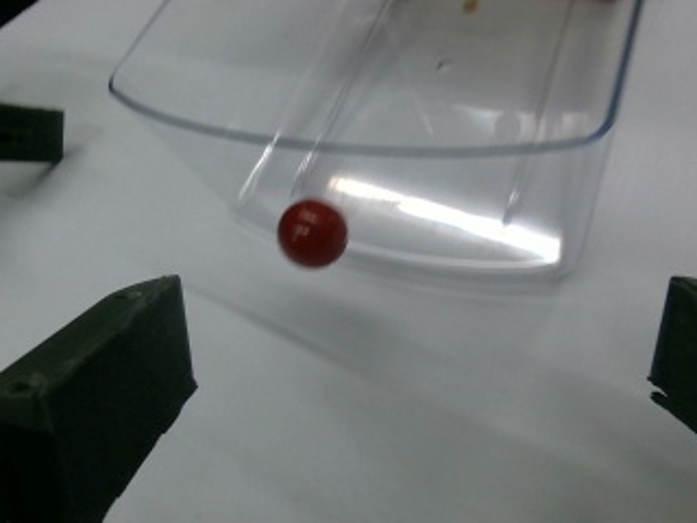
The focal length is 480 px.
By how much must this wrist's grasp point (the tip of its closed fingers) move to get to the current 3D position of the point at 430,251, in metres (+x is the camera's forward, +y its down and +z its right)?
(0.033, -0.009, 0.009)

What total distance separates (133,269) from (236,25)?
158 mm

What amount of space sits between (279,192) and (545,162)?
0.09 meters

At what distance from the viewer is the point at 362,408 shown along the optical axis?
0.12 m

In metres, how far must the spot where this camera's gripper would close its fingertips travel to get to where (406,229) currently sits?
0.04

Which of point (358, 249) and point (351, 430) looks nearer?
point (351, 430)

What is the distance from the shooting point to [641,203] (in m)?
0.13

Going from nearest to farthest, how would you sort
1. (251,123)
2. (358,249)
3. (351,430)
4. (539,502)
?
1. (539,502)
2. (351,430)
3. (358,249)
4. (251,123)

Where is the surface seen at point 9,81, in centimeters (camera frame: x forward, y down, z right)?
(30.0, -10.9, -20.4)

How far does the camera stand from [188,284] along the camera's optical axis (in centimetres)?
16.5

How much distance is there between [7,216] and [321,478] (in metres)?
0.19

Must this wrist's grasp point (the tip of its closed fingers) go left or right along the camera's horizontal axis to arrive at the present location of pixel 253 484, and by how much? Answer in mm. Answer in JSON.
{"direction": "left", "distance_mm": 40}

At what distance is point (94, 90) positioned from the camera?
0.860 feet

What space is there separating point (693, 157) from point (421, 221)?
0.08m

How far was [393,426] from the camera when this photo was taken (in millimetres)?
118

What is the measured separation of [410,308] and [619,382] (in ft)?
0.18

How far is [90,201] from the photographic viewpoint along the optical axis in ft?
0.68

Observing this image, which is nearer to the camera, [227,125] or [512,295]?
[512,295]

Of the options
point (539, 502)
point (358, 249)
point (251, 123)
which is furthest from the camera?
point (251, 123)

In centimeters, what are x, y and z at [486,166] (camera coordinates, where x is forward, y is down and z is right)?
(15.6, -3.2, 4.7)

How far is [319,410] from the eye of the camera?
12.6cm

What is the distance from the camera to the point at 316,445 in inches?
4.78

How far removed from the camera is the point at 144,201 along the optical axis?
0.20 metres

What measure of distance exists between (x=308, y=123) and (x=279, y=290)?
0.08 metres

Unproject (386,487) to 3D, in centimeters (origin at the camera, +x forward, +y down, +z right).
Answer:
(11.1, 5.3, 0.9)

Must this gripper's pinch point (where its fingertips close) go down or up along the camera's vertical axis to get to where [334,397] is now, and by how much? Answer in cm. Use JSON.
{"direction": "down", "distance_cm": 3.0}
